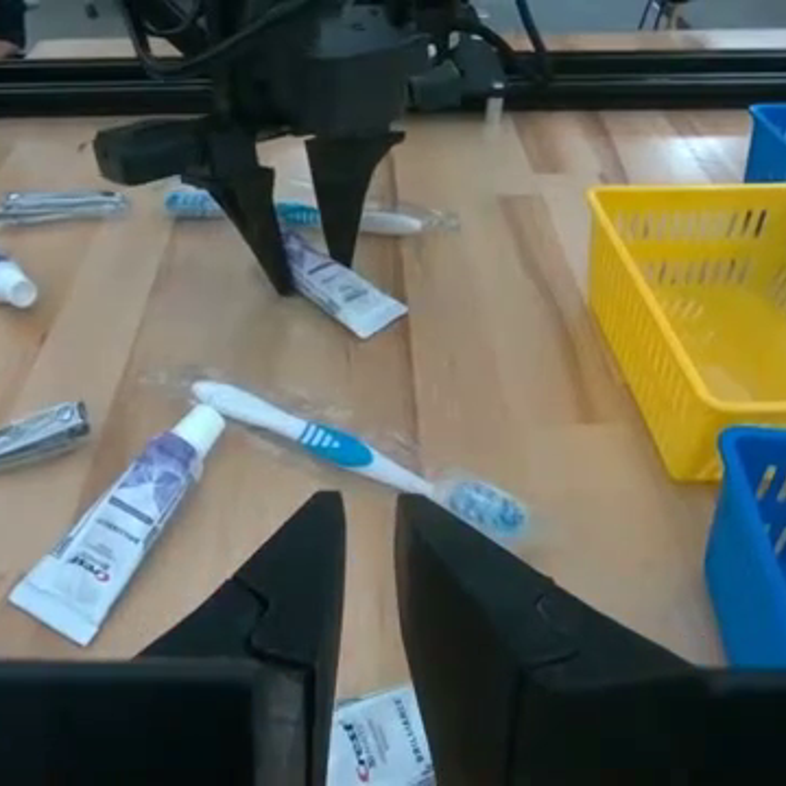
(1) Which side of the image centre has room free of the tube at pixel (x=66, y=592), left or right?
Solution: Right.
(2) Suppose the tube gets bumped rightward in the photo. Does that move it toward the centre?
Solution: Yes.
